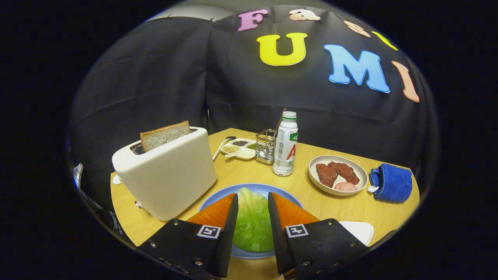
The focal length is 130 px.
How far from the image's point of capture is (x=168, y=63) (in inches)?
20.56

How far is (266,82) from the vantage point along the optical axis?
2.102ft

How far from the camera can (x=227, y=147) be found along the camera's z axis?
1.642ft

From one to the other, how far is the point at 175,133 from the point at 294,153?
29.7 cm

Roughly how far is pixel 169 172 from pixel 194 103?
2.661 feet

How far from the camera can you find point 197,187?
23.7 centimetres

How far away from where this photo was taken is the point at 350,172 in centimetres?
30.2

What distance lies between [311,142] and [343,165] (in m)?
0.30

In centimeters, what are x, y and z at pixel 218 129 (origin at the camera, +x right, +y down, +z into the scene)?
(-26.6, -11.3, 93.8)

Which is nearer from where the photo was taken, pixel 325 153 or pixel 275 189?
pixel 275 189

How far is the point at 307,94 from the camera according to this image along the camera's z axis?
1.832ft

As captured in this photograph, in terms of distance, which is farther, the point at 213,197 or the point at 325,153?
the point at 325,153

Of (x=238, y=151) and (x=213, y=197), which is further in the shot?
(x=238, y=151)

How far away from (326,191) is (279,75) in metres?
0.66

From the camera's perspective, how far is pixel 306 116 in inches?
23.68

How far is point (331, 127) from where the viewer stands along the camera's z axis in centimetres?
55.1

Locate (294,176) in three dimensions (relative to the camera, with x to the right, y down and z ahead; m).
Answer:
(0.129, 0.123, 0.354)
